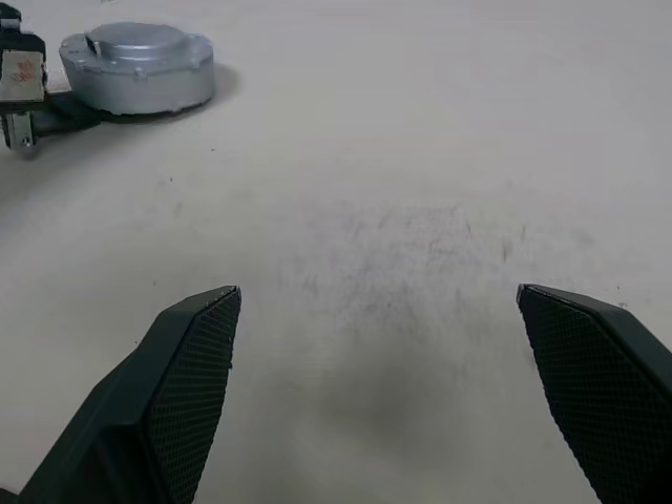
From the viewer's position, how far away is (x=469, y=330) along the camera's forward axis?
15.5 cm

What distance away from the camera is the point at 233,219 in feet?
0.671

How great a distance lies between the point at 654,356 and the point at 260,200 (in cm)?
17.8

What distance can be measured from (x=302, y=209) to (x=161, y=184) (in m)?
0.083

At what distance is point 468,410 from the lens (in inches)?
5.02

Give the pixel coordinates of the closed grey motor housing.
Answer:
(137, 67)

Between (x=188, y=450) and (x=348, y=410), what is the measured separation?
70 millimetres

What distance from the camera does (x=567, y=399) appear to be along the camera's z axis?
82 millimetres

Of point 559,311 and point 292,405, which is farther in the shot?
point 292,405

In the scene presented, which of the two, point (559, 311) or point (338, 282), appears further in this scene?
point (338, 282)

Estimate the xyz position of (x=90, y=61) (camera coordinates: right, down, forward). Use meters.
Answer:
(-0.142, -0.114, 0.244)

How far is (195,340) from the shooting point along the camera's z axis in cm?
7.4

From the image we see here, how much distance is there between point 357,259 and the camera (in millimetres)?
183

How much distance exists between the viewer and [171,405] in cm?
6.4

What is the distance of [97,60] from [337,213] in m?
0.177

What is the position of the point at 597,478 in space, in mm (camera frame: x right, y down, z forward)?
(47, 39, 71)

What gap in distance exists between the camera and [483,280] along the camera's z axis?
0.567 ft
